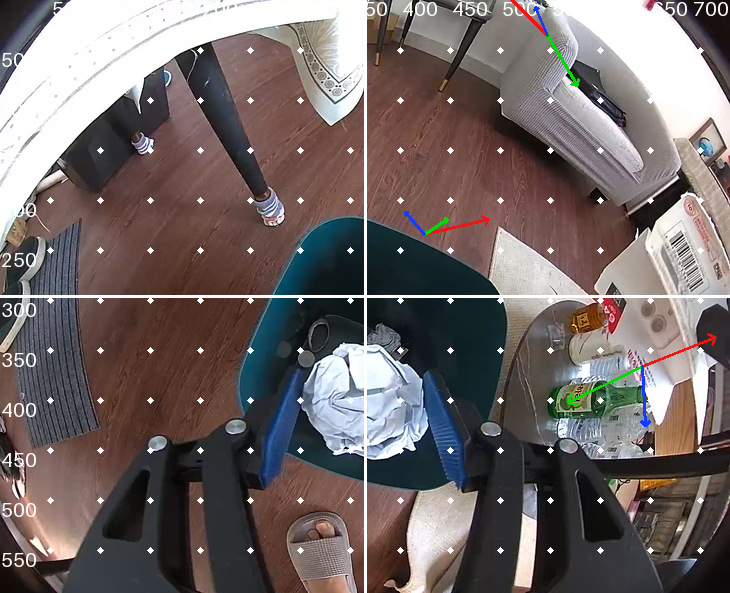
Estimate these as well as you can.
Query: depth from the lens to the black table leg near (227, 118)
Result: 27.6 centimeters
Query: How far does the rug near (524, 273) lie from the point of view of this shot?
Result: 65.0 centimeters
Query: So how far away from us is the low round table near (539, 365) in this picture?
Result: 42.9 centimeters
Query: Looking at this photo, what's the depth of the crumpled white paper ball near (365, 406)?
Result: 10.2 centimeters
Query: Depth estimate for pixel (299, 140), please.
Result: 64.4 centimeters
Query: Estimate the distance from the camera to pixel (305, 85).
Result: 25.3 centimeters
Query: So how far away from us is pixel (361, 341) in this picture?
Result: 50.7 centimeters
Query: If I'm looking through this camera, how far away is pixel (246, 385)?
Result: 21.3 centimeters
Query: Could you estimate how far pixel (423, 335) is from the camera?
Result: 44.3 centimeters
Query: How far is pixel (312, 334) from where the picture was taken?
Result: 48.9 centimeters
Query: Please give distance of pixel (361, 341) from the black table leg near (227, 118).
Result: 42.3 centimeters
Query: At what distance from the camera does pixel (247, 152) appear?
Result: 35.2 centimeters
